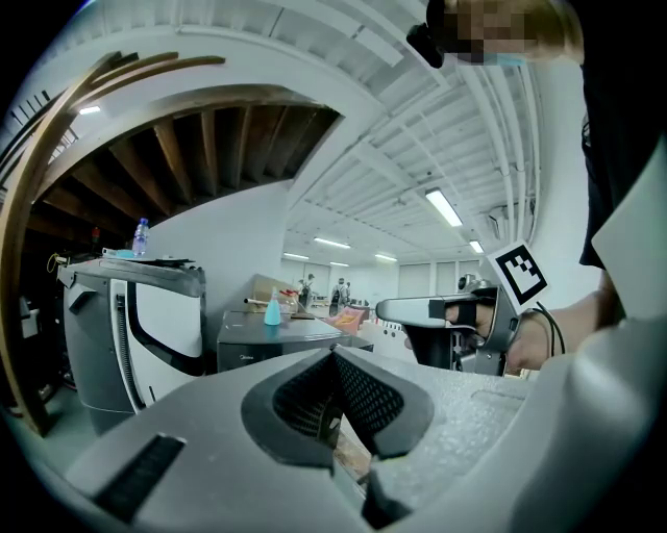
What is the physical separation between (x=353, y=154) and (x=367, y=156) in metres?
0.149

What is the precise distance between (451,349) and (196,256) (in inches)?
83.58

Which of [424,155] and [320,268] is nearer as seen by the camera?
[424,155]

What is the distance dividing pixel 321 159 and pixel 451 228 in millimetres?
2842

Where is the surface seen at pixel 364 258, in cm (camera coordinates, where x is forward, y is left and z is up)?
(533.0, -110.6, 28.6)

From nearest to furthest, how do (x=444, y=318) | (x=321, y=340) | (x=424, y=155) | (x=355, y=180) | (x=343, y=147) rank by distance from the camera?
(x=444, y=318) < (x=321, y=340) < (x=343, y=147) < (x=424, y=155) < (x=355, y=180)

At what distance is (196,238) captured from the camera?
1.439 metres

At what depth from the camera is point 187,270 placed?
25.34 inches

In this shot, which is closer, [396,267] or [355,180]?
[355,180]

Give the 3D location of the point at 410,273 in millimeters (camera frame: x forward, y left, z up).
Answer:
(5270, -2786, -226)

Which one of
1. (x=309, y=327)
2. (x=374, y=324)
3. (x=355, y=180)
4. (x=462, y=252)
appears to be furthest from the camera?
(x=462, y=252)

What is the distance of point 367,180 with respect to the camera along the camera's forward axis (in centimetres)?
214.1

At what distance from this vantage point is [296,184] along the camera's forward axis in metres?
1.996

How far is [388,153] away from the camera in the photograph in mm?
1583

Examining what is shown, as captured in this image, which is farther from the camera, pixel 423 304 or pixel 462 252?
pixel 462 252

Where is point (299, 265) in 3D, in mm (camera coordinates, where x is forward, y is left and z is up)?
(5601, 1175, 35)

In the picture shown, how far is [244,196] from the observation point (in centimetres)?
175.1

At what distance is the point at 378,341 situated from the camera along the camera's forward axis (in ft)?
10.145

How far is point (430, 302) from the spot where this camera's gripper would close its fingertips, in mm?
99

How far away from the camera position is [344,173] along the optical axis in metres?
2.033

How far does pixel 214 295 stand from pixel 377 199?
284.1 centimetres

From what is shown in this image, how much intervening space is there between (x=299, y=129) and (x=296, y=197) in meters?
1.242

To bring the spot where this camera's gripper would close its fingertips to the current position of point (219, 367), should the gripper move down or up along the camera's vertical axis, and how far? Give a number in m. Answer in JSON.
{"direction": "down", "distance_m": 0.312}

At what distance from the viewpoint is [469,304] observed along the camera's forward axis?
0.128 m

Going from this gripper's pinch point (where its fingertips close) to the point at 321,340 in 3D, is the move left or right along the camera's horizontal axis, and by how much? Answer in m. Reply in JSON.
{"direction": "left", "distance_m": 0.055}

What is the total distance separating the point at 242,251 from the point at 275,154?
119.8 centimetres

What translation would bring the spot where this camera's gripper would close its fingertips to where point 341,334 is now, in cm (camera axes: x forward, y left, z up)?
(65.2, -3.9, -29.3)
